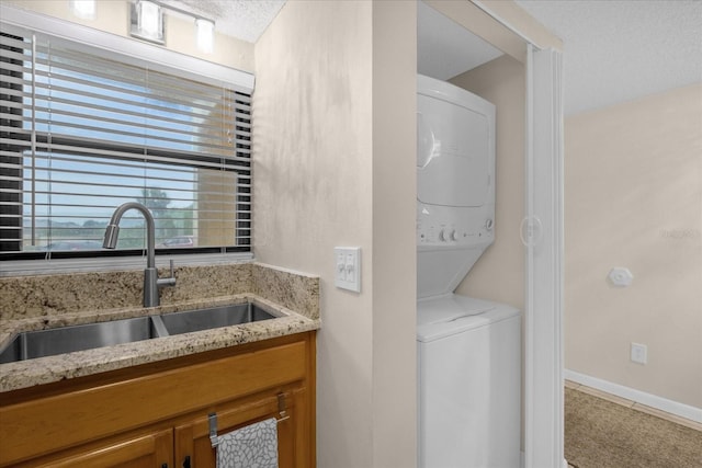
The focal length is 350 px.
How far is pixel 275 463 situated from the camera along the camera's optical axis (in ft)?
4.00

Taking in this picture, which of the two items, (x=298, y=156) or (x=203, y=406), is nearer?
(x=203, y=406)

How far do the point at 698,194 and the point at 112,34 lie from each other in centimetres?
354

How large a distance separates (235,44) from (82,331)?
1539mm

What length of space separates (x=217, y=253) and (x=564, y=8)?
2044mm

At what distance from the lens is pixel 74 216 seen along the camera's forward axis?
56.9 inches

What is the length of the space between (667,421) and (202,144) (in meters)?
3.44

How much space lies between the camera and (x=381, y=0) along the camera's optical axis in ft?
3.50

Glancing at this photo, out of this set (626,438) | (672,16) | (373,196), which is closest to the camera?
(373,196)

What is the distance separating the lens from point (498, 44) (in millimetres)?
1665

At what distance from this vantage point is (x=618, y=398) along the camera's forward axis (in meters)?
2.67

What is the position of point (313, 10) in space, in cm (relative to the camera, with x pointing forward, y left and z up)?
(136, 15, 88)

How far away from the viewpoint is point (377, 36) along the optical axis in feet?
3.49

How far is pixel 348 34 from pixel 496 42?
895 mm

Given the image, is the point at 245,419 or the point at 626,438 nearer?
the point at 245,419

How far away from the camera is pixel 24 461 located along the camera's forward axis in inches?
34.7

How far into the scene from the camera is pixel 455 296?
2.03 metres

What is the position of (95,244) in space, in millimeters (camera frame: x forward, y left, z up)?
(1507, 1109, -48)

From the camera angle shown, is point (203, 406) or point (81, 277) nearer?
point (203, 406)

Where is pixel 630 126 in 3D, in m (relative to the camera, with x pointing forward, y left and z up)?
(2.63, -2.12, 0.82)

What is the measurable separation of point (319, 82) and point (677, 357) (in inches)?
119

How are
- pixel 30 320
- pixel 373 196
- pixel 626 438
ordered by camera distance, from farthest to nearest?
1. pixel 626 438
2. pixel 30 320
3. pixel 373 196

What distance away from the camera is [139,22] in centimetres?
153
